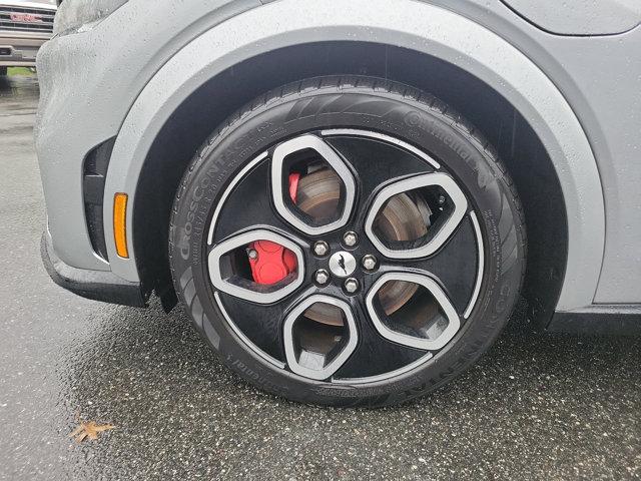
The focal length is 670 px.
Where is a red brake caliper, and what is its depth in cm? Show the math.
Position in the image: (273, 253)
Edge pixels: (264, 284), (297, 173)
Apparent size = sqrt((297 - 264)^2 + (284 - 173)^2) = 116 px
Physical size ≈ 25.1 cm
Distance = focal length * physical size / apparent size = 670 * 25.1 / 116 = 145.0 cm
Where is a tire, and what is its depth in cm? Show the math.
Position in the image: (383, 338)
Edge pixels: (172, 223), (524, 266)
Apparent size = sqrt((524 - 172)^2 + (266 - 223)^2) = 355 px
Physical size ≈ 72.8 cm
Distance = focal length * physical size / apparent size = 670 * 72.8 / 355 = 137.4 cm
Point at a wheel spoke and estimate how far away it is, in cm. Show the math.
Position in the image: (428, 205)
Edge pixels: (371, 241), (461, 190)
Apparent size = sqrt((461 - 371)^2 + (241 - 190)^2) = 103 px
Physical size ≈ 21.2 cm
Distance = focal length * physical size / apparent size = 670 * 21.2 / 103 = 137.9 cm
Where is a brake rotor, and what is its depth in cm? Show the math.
Position in the image: (387, 222)
Edge pixels: (323, 168), (409, 299)
Apparent size = sqrt((409 - 323)^2 + (299 - 168)^2) = 157 px
Physical size ≈ 33.4 cm
Distance = focal length * physical size / apparent size = 670 * 33.4 / 157 = 142.5 cm
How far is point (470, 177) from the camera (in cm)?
130.1
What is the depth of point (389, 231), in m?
1.43
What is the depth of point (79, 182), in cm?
140.4
